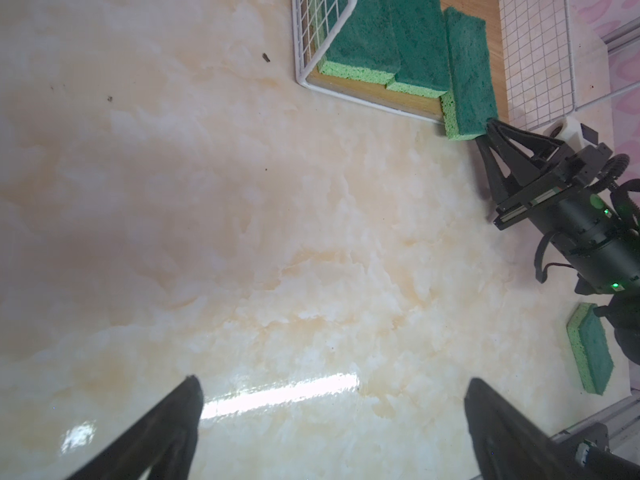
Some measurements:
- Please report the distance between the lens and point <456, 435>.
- 27.6 cm.
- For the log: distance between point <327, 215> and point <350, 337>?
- 9.8 cm.
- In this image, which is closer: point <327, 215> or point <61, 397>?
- Point <61, 397>.
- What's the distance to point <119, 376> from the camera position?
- 15.9 cm.
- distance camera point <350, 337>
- 22.8 cm.
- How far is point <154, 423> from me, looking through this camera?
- 7.4 cm.
